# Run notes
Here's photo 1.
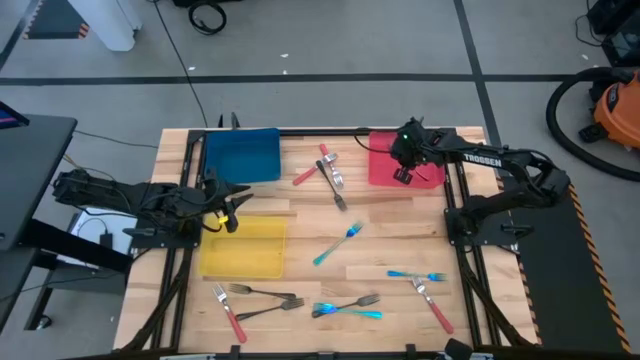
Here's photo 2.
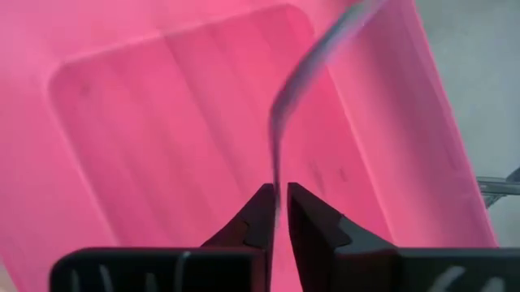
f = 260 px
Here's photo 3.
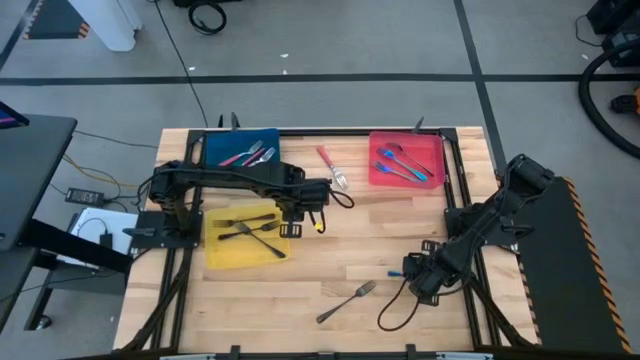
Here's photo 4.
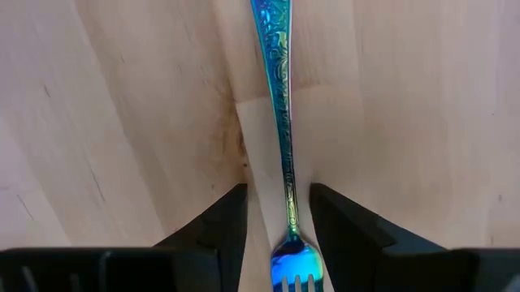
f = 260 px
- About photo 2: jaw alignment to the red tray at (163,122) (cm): 6.6 left / 1.6 up
